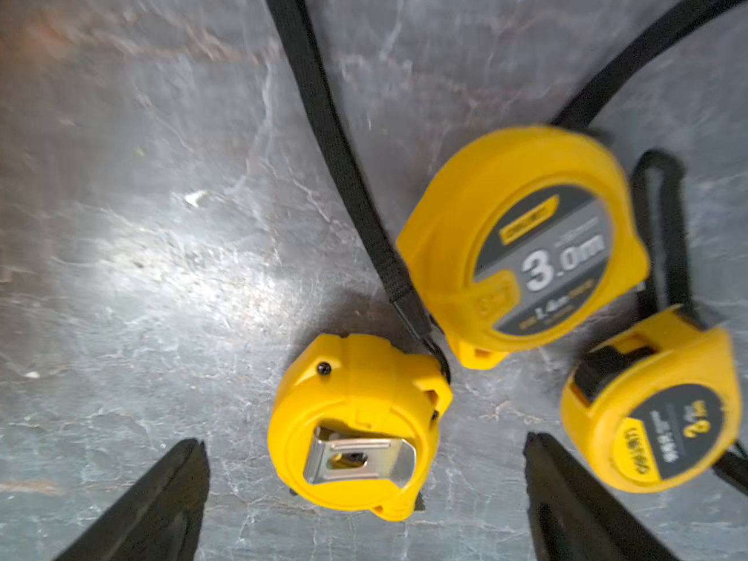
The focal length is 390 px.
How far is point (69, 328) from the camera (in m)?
0.139
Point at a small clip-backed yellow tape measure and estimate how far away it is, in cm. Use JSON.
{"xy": [357, 429], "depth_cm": 12.3}
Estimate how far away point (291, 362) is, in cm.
14.8
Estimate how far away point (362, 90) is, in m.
0.115
